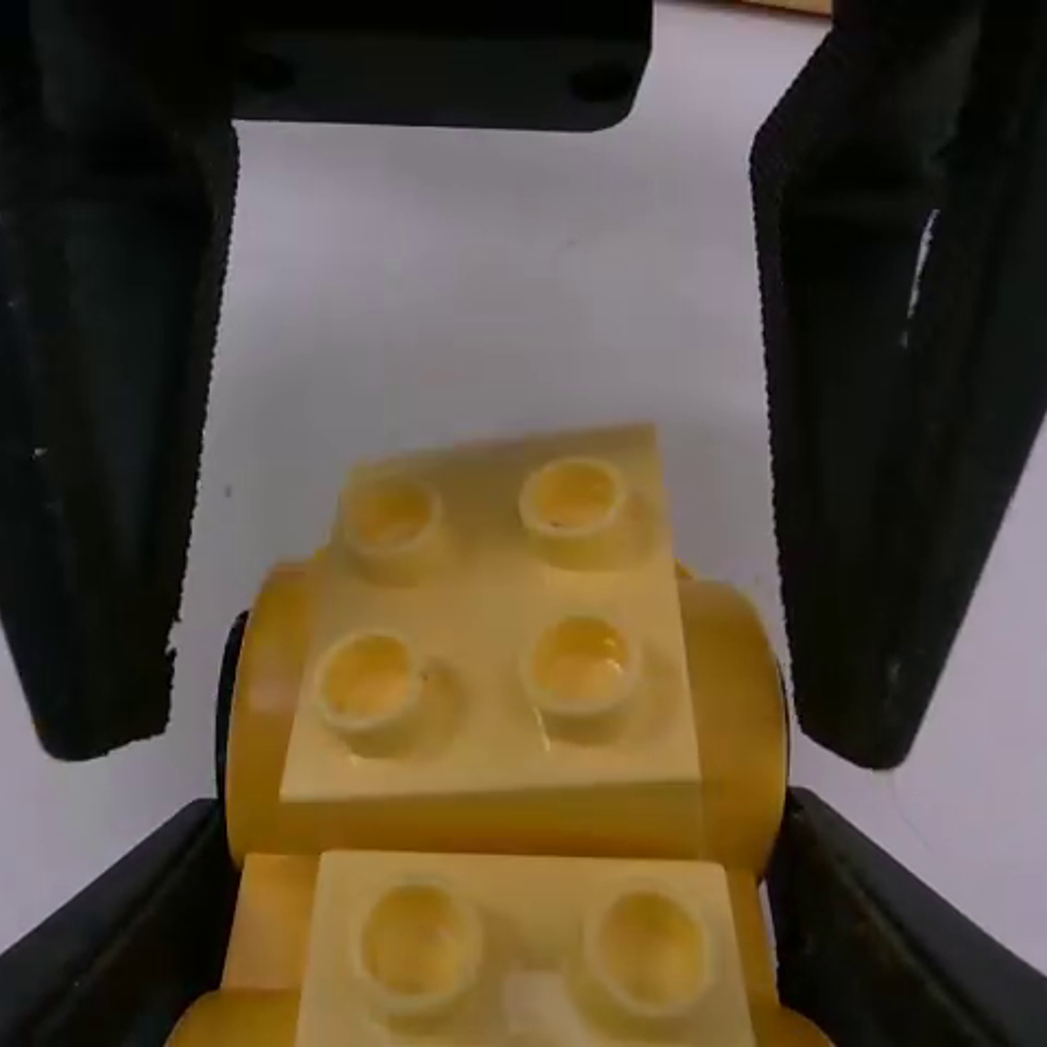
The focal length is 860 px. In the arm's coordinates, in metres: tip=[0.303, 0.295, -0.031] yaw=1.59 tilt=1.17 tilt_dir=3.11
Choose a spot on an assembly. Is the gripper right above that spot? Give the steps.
Assembly: at (500, 653)
Where the gripper would land: (497, 847)
Gap right in the picture: about -0.004 m
Gap up in the picture: about 0.003 m
Picture right, in the arm's axes = (cos(yaw), sin(yaw)) = (cos(1.59), sin(1.59)) = (-0.019, 1.000)
Picture up, in the arm's axes = (-sin(yaw), cos(yaw)) = (-1.000, -0.019)
Move = gap right * picture right + gap up * picture up = -0.004 * (-0.019, 1.000) + 0.003 * (-1.000, -0.019) = (-0.003, -0.004) m
Goal = tip + move = (0.303, 0.295) + (-0.003, -0.004) = (0.300, 0.291) m
Length of the move = sqrt((-0.003)^2 + (-0.004)^2) = 0.005 m
Lined up (within 0.02 m)? 0.005 < 0.02, so yes
